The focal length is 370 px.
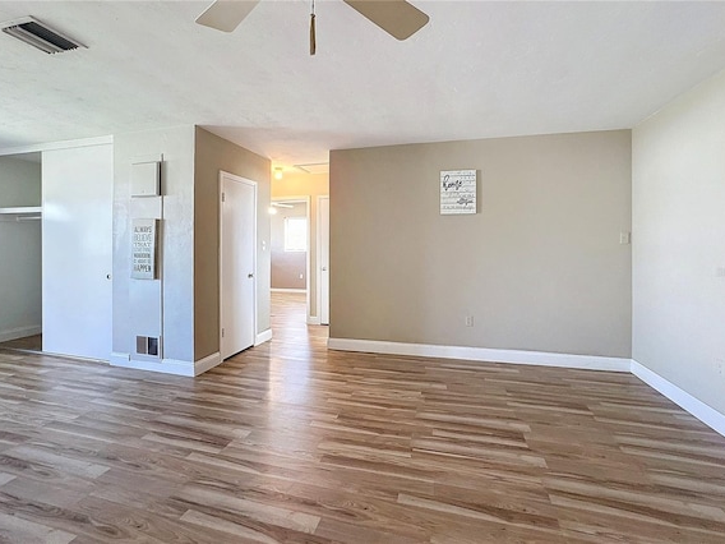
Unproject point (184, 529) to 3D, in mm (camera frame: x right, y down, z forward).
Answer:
(-831, 1198, 1703)

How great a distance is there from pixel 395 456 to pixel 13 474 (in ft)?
7.38

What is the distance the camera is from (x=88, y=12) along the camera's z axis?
1.92m

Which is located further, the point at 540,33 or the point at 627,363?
the point at 627,363

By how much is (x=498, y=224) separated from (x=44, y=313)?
5.70m

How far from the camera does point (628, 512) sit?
1.87m

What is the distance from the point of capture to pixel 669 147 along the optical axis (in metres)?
3.33

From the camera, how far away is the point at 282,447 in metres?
2.43

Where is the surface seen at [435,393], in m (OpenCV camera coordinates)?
(0.67, 1.11, 3.40)

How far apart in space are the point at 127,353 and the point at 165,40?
3.31 meters

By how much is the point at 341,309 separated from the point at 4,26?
380 cm

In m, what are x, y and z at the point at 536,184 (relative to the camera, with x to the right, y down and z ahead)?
(1.97, -0.99, 4.24)

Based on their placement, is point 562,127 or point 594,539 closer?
point 594,539

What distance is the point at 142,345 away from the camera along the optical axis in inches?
157

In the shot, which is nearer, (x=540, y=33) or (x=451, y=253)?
(x=540, y=33)

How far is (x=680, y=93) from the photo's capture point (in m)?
3.09

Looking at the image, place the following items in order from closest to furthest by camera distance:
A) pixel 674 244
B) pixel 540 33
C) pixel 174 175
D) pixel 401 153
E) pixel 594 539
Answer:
pixel 594 539, pixel 540 33, pixel 674 244, pixel 174 175, pixel 401 153

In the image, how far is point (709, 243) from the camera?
2.84 metres

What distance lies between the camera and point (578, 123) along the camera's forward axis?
3810 mm

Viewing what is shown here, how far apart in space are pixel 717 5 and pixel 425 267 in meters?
3.12

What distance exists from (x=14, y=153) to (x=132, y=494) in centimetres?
499

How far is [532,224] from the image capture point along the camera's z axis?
14.0 feet

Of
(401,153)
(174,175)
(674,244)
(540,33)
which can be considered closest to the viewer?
(540,33)
